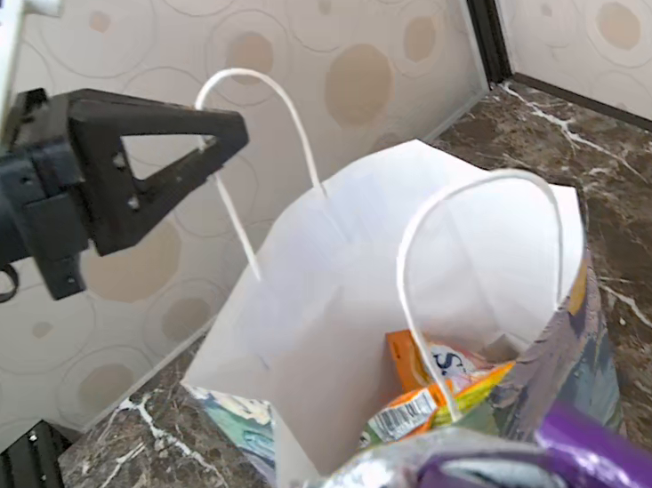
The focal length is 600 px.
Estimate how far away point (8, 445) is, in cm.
66.8
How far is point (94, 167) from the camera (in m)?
0.27
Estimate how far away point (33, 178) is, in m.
0.24
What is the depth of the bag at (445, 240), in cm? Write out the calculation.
Real size ≈ 19.3 cm
Opposite edges: (233, 289), (580, 210)
Size in pixels = √((580 − 233)² + (289 − 210)²) = 356 px
Depth = focal length × real size / size in pixels = 600 × 19.3 / 356 = 32.5 cm
